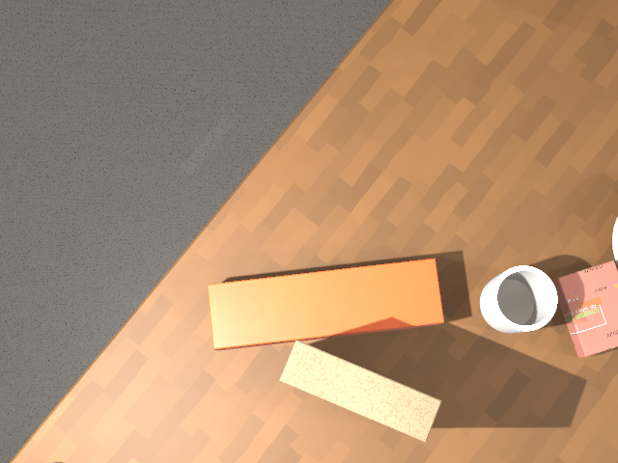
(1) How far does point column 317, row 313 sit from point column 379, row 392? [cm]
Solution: 12.4 centimetres
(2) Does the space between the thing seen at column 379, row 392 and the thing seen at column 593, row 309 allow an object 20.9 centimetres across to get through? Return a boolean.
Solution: false
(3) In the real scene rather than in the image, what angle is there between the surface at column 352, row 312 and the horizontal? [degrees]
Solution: 0°
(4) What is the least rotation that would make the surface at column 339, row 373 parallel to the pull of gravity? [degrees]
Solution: 90°
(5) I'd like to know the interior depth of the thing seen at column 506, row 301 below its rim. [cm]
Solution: 4.7 centimetres
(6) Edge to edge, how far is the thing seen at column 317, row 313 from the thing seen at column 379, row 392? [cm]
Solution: 0.4 centimetres
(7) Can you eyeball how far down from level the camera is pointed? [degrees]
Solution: 81°
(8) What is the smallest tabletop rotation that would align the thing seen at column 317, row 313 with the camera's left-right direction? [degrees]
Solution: 7°
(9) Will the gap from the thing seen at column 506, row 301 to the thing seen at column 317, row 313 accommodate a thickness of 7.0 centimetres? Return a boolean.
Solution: false
